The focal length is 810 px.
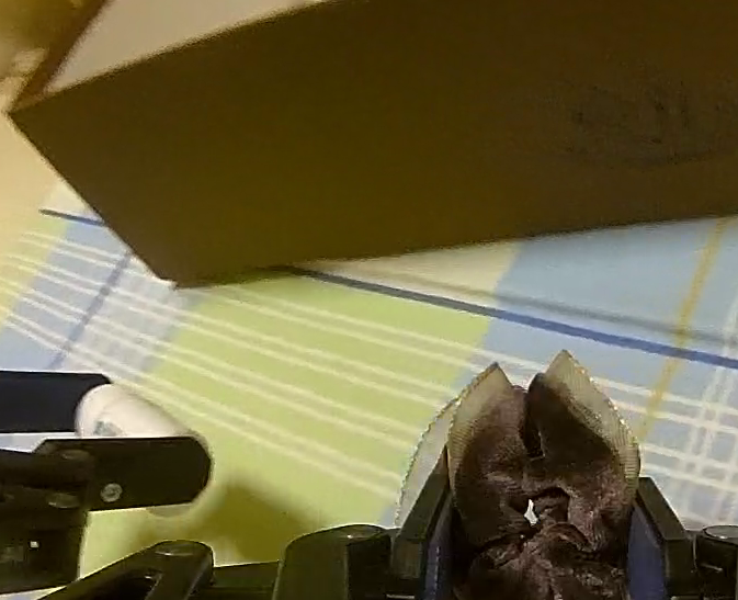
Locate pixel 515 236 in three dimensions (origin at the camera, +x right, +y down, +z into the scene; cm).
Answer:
(5.4, -2.3, 29.7)

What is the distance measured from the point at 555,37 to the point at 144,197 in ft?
0.609

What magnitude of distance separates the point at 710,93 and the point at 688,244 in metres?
0.062

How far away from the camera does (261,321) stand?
0.344 meters

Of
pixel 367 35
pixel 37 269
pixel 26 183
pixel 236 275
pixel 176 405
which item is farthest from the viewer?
pixel 26 183

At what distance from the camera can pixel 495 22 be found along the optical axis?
21.9 cm

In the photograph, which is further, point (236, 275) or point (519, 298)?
point (236, 275)

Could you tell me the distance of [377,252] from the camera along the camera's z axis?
1.071 feet

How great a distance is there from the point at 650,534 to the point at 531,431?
1.14 inches

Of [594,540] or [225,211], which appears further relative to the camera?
[225,211]

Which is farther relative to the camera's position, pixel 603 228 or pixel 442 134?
pixel 603 228

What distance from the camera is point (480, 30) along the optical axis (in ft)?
0.730

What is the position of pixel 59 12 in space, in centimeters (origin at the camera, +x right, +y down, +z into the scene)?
(-64.1, -56.0, 149.7)

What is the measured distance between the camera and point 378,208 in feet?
0.992

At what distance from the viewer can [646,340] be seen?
0.252 meters

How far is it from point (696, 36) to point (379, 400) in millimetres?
162

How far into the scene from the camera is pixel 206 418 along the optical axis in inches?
12.78

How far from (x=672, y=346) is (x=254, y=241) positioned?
6.85 inches

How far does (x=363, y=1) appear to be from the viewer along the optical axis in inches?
8.83

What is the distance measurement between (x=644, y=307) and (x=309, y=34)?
138 mm

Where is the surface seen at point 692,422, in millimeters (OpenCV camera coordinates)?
(95, 37, 228)

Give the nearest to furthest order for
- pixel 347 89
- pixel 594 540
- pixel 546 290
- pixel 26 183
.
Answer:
pixel 594 540 < pixel 347 89 < pixel 546 290 < pixel 26 183

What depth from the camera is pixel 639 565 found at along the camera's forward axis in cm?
10.7
